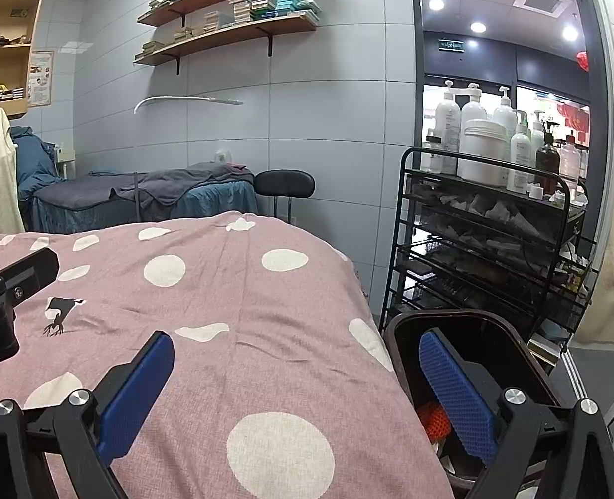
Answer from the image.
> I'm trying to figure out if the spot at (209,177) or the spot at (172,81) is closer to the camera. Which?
The nearer one is the spot at (209,177).
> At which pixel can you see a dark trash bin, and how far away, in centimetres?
(465,325), 43.6 cm
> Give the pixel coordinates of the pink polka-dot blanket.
(241,305)
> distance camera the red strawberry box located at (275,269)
I don't see any red strawberry box in this image.
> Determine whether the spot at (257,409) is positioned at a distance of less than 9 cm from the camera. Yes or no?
No.
